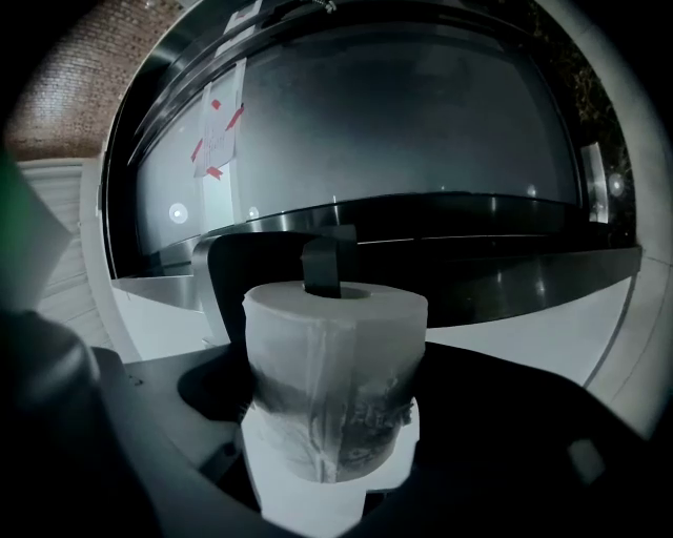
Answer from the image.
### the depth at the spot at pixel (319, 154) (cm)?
34.5 centimetres

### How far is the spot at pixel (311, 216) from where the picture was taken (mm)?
386 millimetres

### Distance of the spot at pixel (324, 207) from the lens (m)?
0.374 metres

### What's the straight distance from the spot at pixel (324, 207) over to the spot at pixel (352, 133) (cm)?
19.7 centimetres

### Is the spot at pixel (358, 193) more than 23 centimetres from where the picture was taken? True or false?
True

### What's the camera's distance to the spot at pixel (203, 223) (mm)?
480 millimetres

